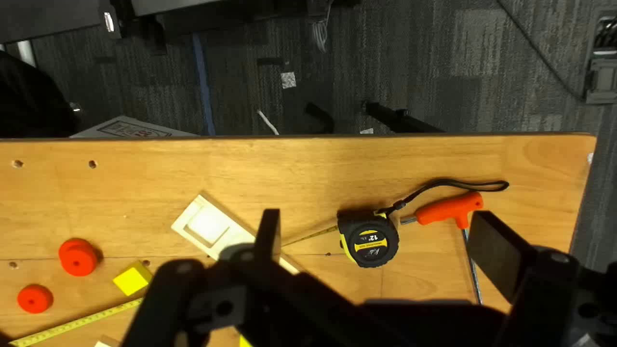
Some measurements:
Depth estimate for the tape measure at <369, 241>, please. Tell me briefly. Roughly 39.1 cm.
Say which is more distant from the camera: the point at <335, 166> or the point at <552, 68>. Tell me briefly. Probably the point at <552, 68>.
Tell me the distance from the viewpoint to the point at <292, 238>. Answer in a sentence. Its depth is about 42.1 cm.
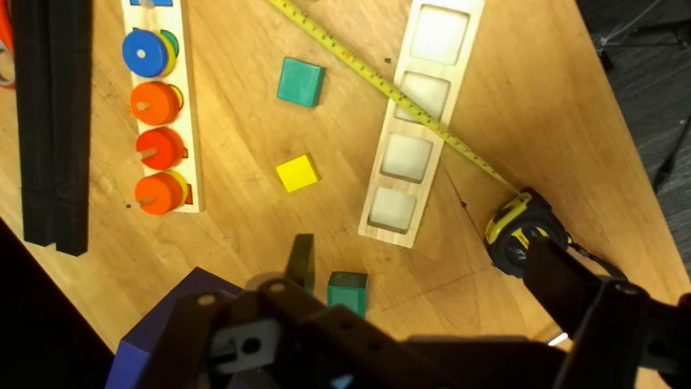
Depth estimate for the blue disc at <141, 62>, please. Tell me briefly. Roughly 32.8 cm.
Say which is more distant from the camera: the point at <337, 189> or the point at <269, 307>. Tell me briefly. Probably the point at <337, 189>.
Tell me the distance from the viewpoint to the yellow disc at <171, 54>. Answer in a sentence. Its depth is about 33.7 cm.
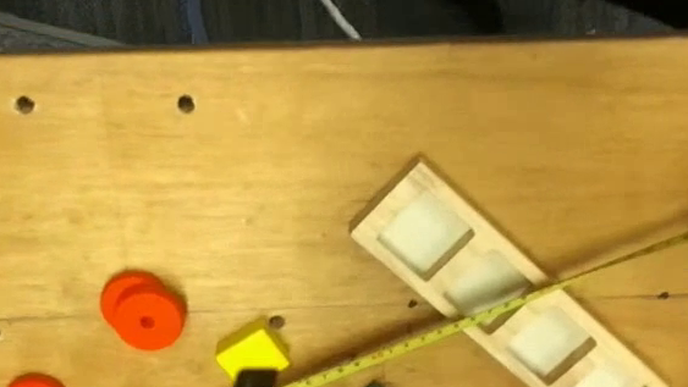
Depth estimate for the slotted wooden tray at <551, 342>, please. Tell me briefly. Roughly 50.9 cm.
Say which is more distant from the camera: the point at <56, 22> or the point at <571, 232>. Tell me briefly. Probably the point at <56, 22>.
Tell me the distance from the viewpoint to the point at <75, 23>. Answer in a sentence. Its depth is about 134.8 cm.
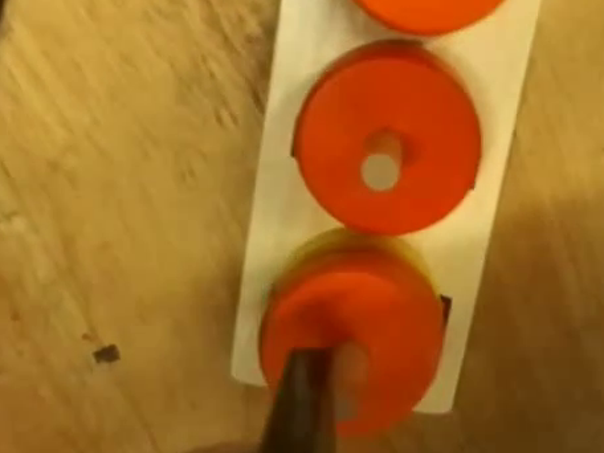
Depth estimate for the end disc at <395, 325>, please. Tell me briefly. Roughly 18.8 cm.
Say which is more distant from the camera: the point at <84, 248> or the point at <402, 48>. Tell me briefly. Probably the point at <84, 248>.
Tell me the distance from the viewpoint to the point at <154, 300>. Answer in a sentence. Its depth is about 23.7 cm.
